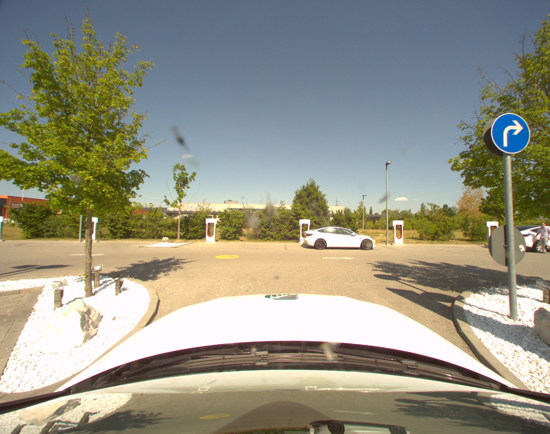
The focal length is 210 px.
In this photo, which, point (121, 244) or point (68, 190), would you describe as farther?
point (121, 244)

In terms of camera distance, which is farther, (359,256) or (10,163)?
(359,256)

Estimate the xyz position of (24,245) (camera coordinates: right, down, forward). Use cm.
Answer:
(-1633, 190, 1320)

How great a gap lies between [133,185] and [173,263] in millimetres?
3476

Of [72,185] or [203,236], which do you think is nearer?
[72,185]

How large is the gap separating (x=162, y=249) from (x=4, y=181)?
919 cm

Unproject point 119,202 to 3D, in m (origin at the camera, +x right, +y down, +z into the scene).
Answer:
(-2.91, -0.24, 3.76)

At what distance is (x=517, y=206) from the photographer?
3546 mm

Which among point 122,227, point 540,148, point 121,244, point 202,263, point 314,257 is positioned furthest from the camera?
point 122,227

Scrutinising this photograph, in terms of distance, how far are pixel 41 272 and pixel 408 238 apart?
22773mm

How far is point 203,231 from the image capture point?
1776cm

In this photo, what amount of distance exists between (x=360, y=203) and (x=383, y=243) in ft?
82.7

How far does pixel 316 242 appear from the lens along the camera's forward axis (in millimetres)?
12840

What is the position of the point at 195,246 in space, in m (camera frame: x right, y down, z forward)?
(-5.49, 1.98, 13.48)

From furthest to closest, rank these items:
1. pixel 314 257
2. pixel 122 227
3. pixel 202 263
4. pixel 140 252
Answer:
pixel 122 227 → pixel 140 252 → pixel 314 257 → pixel 202 263

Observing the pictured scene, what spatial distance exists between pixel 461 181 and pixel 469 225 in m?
18.3

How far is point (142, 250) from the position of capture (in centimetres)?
1124

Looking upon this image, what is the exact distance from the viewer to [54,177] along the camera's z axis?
11.3 feet

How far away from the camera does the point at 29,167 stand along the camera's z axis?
10.7 feet

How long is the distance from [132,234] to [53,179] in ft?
56.8

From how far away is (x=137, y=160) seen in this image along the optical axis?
3.92 meters

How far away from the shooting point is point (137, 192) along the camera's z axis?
14.3 ft

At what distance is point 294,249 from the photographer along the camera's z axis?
12080 millimetres
